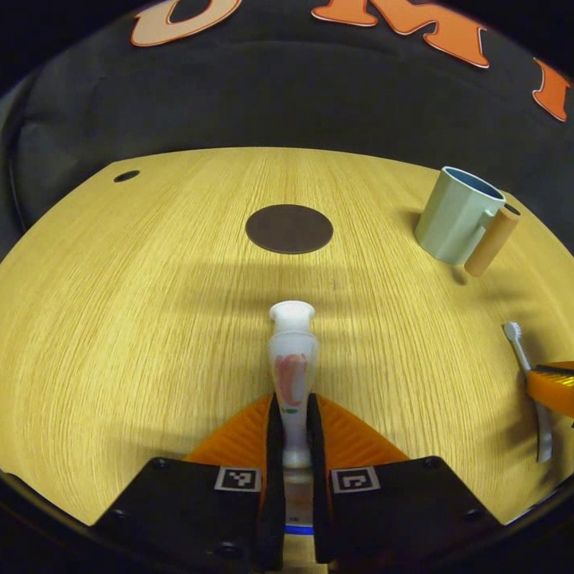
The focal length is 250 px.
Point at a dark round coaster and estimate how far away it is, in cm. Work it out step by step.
Position in the image: (288, 229)
Edges: (245, 229), (332, 229)
Span in the image = 332 - 245 = 87 px
Real span ≈ 10.7 cm
Depth = focal length * real span / span in the image = 250 * 10.7 / 87 = 30.7 cm
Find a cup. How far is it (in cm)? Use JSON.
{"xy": [454, 216], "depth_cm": 22.9}
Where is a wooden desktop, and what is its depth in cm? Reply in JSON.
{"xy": [121, 319], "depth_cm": 20.2}
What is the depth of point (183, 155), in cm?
47.1
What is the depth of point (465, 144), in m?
0.43
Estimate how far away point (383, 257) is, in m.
0.28
